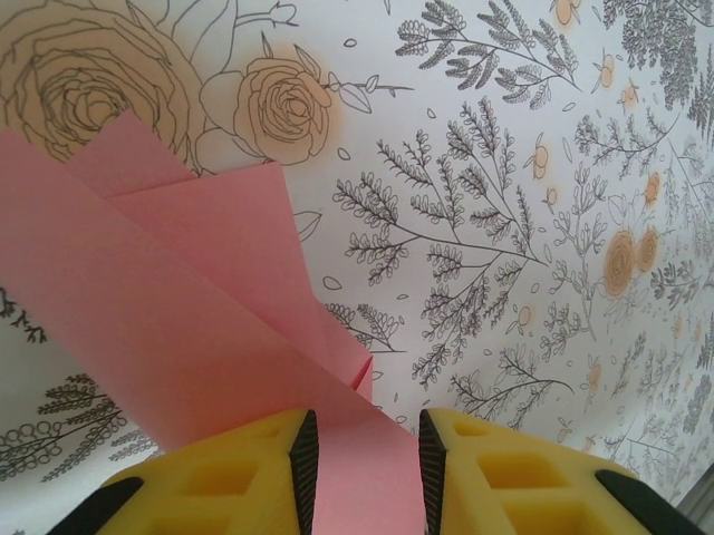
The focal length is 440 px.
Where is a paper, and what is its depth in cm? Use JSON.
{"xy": [192, 365], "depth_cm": 9.9}
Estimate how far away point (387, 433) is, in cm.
12.1
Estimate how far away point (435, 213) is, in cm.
14.9
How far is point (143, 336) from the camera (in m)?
0.093
